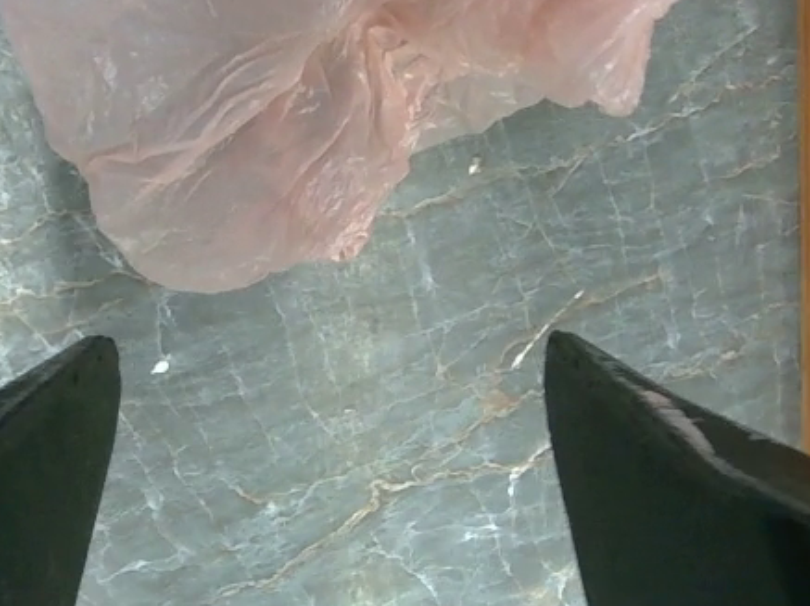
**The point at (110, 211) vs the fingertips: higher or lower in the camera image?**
higher

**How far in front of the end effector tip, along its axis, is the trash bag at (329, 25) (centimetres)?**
7.4

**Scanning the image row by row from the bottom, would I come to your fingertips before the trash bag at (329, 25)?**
yes

